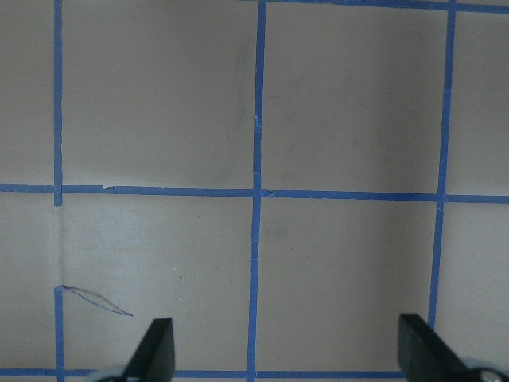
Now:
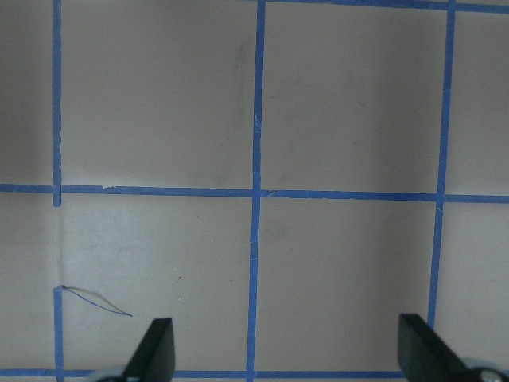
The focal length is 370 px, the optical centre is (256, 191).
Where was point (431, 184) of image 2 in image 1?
[431, 184]
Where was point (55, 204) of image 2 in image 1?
[55, 204]
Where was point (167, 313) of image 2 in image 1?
[167, 313]
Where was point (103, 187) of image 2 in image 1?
[104, 187]
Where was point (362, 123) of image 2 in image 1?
[362, 123]
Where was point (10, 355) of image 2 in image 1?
[11, 355]
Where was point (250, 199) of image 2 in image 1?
[251, 199]
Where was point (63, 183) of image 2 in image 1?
[63, 183]
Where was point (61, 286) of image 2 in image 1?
[62, 286]
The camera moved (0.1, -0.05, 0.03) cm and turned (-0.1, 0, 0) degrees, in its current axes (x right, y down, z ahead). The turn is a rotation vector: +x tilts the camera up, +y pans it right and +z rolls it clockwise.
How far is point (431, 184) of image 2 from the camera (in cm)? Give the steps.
In image 1: (431, 184)
Lens distortion: small
Corrected for the turn = (431, 184) rotated by (0.1, 0, 0) degrees = (431, 183)
Parallax in y = 183 - 184 = -1 px, too small to triangulate
Depth by eye ~ 47.8 cm
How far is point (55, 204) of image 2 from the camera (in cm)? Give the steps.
In image 1: (55, 204)
Lens distortion: small
Corrected for the turn = (55, 204) rotated by (0.1, 0, 0) degrees = (55, 203)
Parallax in y = 203 - 204 = -1 px, too small to triangulate
Depth by eye ~ 45.9 cm
